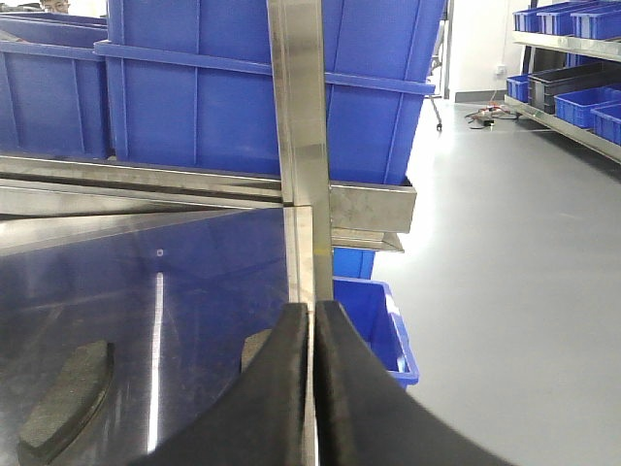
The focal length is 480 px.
how far apart the surface at (392, 151) and the surface at (571, 188) about 2.52m
What's the as-the-crow-flies distance from the surface at (237, 290) to the surface at (412, 268)? about 1.70m
Determine whether the surface at (237, 290) is positioned farther from the camera than the surface at (392, 151). Answer yes or no. no
How much is the distance from the surface at (311, 117) to the surface at (606, 328)? about 1.54m
